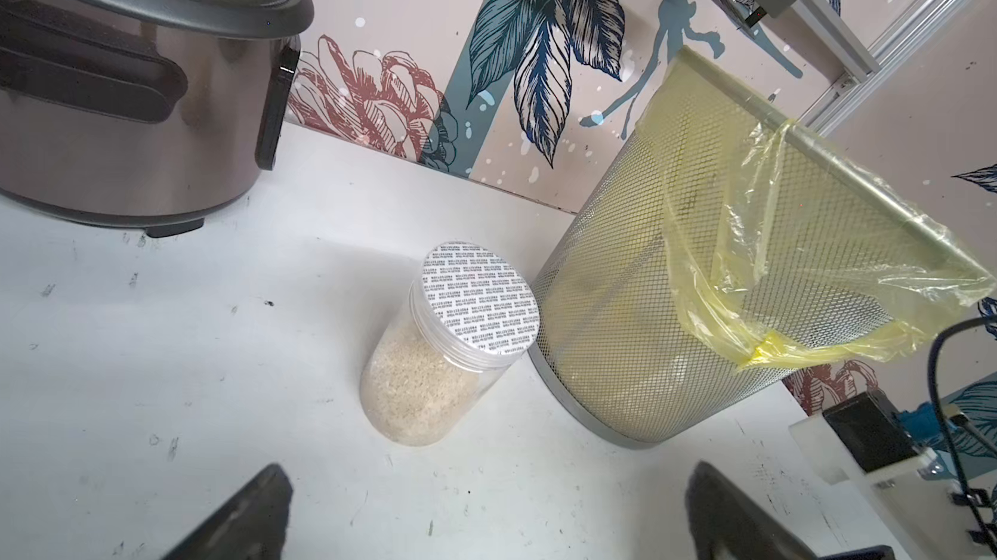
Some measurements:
Which way should the end effector shift to line up with the rice-filled jar @ <465, 324>, left or right? -> Left.
Which way should the end effector shift to line up with the steel rice cooker @ <107, 24>, left or right? -> Left.
Based on the wrist camera, what up or down move of the end effector aligns it with the steel rice cooker @ <107, 24>? Measure in inches. -> 3.7 inches up.
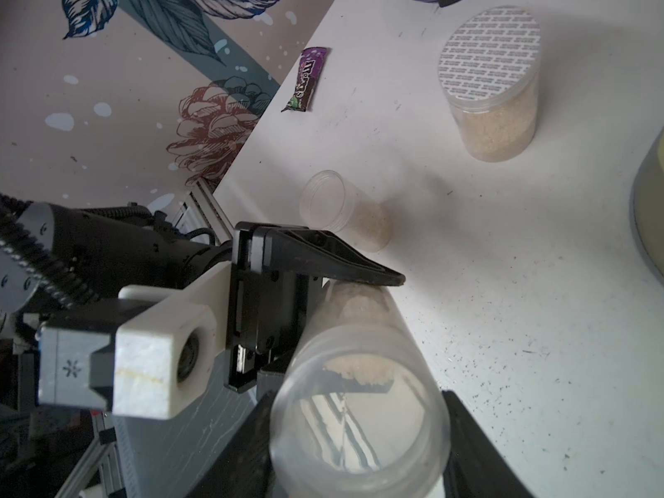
Which way should the end effector shift to line up with the wider jar @ <490, 52>, left or right? -> Right.
Based on the wrist camera, what up or down move of the end effector aligns it with the wider jar @ <490, 52>? Measure in inches. -> 4.7 inches up.
